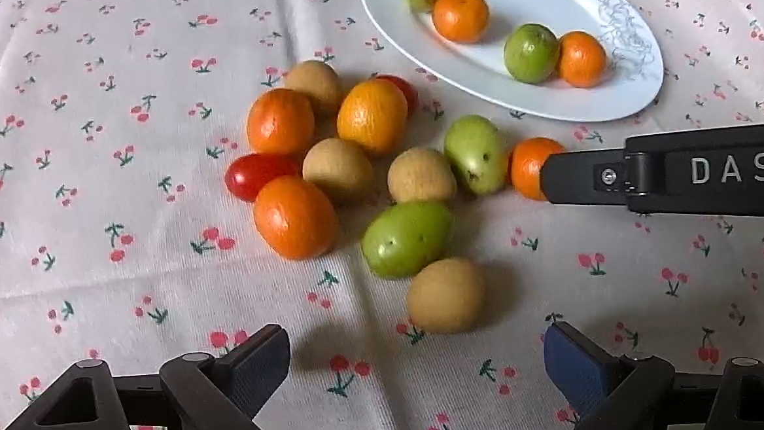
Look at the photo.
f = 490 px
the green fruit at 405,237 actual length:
3.6 cm
